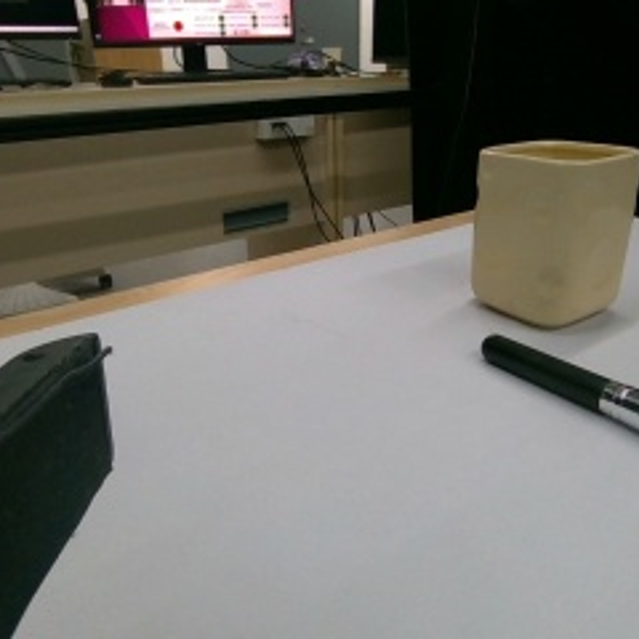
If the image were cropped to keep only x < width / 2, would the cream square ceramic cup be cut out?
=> yes
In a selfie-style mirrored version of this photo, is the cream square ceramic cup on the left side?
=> yes
